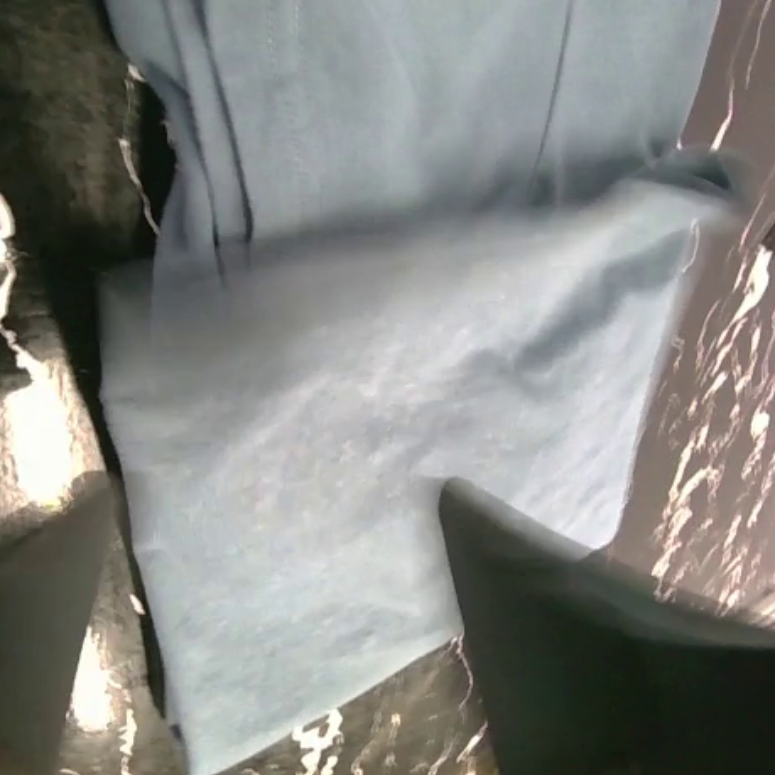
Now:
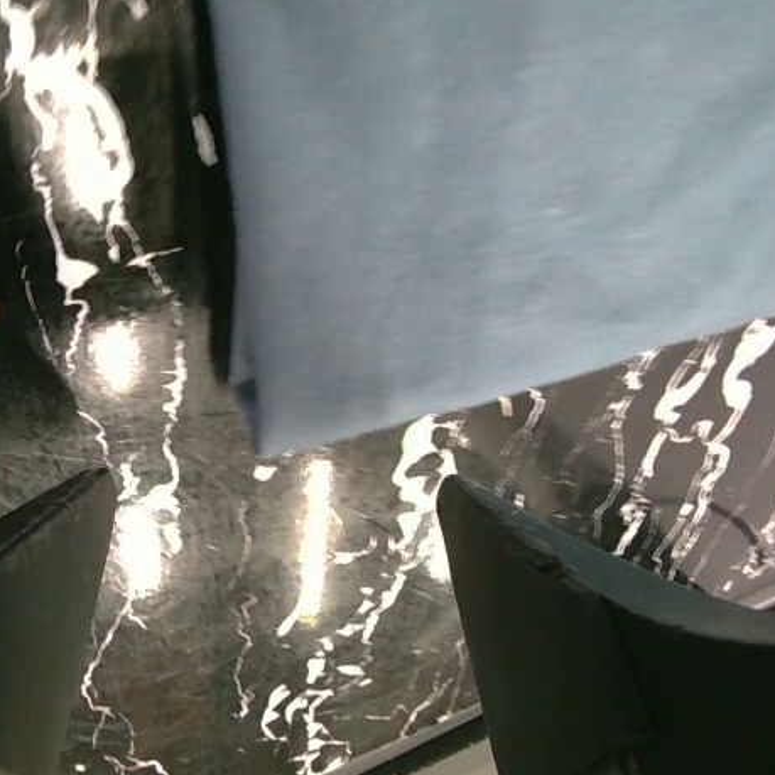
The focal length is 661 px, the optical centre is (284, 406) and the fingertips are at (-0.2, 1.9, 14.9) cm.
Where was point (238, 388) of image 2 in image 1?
[173, 726]
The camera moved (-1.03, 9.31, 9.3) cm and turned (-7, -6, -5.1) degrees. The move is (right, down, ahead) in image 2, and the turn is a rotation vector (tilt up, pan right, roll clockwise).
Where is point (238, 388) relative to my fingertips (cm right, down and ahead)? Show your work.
Same point in image 1: (173, 726)
Lens distortion: small
Without the rotation = (173, 726) rotated by (7, 6, 5.1) degrees = (224, 621)
Parallax in y = 621 - 388 = 233 px
Pixels from centre = 621 - 406 = 215 px
Depth = (focal length × move down - pixels from centre × move ahead) / parallax = (661 × 9.31 - 215 × 9.3) / 233 = (6153.91 - 1999.5) / 233 = 4154.41 / 233 = 17.8 cm
Right of the camera = (x - centre x) × depth / focal length = (238 - 284) × 17.8 / 661 = -1.2 cm
Down from the camera = (y - centre y) × depth / focal length = (388 - 406) × 17.8 / 661 = -0.5 cm
From the fingertips = (right, down, depth) - fingertips = (-1.2, -0.5, 17.8) - (-0.2, 1.9, 14.9) = (-1.0, -2.4, 2.9) cm
Between the fingers? no
